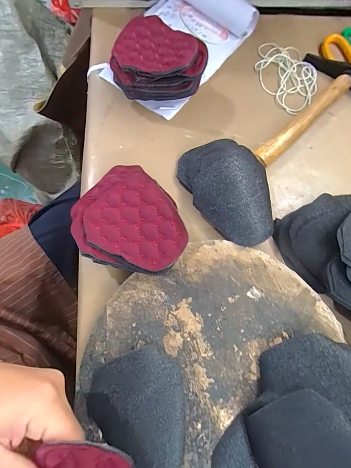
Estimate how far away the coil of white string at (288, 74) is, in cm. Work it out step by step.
Endpoints: (257, 48), (311, 101)
True span ≈ 11.6 cm
Apparent span = √((311 - 257)² + (101 - 48)²) = 76 px
Focal length ≈ 240 px
Depth = focal length · true span / apparent span = 240 · 11.6 / 76 = 36.6 cm
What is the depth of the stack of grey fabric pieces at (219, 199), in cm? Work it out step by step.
Endpoints: (228, 139), (228, 240)
True span ≈ 12.2 cm
Apparent span = 240 - 139 = 101 px
Depth = focal length · true span / apparent span = 240 · 12.2 / 101 = 29.0 cm
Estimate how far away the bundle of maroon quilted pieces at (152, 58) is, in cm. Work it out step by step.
Endpoints: (109, 58), (207, 58)
True span ≈ 12.9 cm
Apparent span = 207 - 109 = 98 px
Depth = focal length · true span / apparent span = 240 · 12.9 / 98 = 31.6 cm
